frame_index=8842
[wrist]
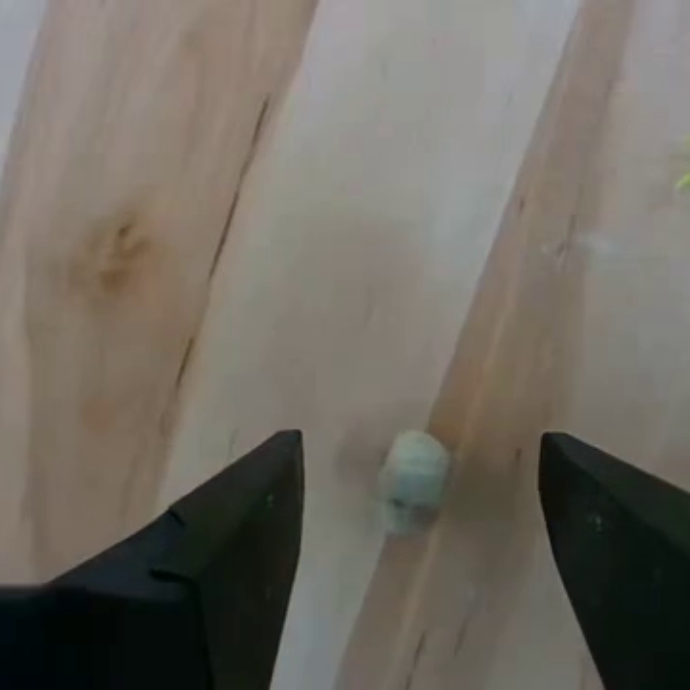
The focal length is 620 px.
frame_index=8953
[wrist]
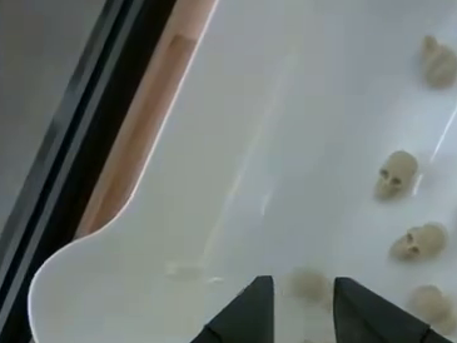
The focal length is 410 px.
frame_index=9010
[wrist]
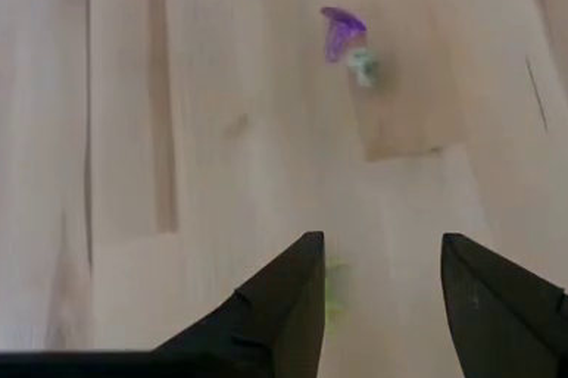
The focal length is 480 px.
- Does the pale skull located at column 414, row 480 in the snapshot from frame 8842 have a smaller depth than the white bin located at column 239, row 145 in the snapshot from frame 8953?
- yes
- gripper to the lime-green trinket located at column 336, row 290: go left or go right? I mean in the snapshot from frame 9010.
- left
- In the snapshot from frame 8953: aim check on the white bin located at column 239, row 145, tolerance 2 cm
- no
